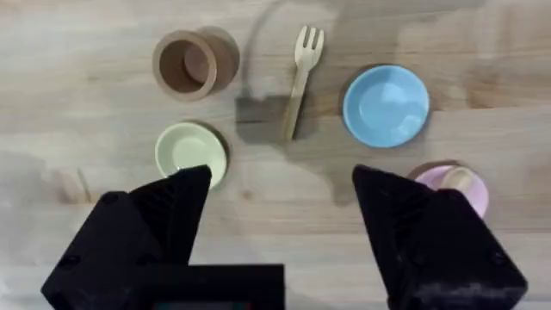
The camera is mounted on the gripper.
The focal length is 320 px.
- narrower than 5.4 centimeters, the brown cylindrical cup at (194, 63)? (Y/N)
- N.
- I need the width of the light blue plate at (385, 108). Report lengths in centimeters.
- 7.8 centimeters.
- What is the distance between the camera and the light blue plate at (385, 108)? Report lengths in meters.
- 0.306 meters.
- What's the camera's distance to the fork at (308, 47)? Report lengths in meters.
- 0.298 meters.
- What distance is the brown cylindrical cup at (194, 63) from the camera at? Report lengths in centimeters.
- 30.4 centimeters.
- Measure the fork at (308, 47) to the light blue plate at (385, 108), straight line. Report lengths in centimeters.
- 9.4 centimeters.
